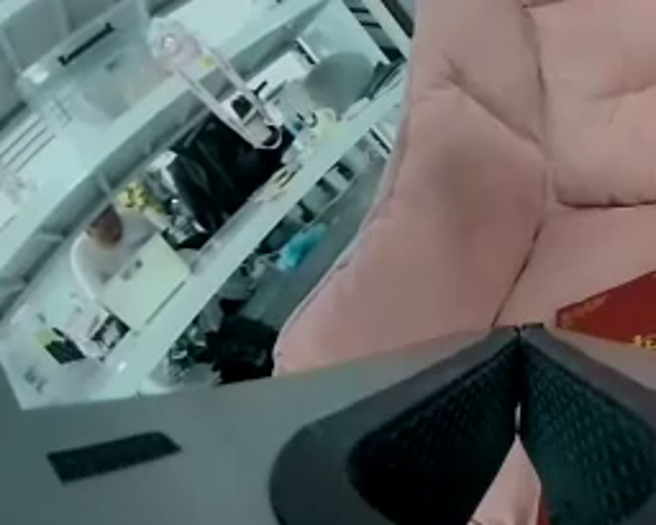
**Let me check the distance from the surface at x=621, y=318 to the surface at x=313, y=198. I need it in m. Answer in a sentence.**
That's roughly 1.765 m.

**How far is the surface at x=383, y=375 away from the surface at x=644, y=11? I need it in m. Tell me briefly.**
Around 0.459 m.

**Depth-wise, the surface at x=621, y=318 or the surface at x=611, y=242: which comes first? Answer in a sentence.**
The nearer one is the surface at x=621, y=318.

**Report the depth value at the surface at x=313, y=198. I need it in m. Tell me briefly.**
About 1.971 m from the camera.

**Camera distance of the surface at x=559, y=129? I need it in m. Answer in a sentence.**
That's 0.401 m.

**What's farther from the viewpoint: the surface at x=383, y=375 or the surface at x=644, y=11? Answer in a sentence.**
It would be the surface at x=644, y=11.

